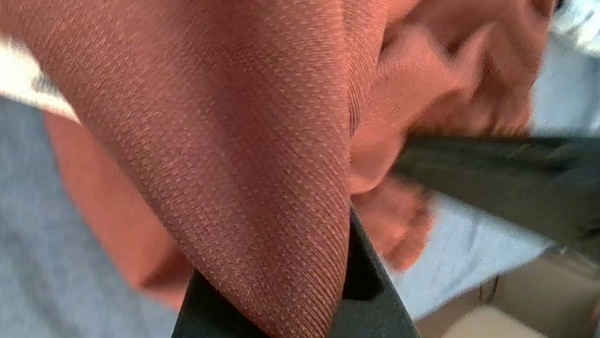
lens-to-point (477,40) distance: 8.2 in
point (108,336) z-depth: 7.6 in
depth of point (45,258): 6.5 in
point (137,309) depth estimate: 7.7 in
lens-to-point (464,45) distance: 8.2 in
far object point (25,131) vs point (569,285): Point (569,285)
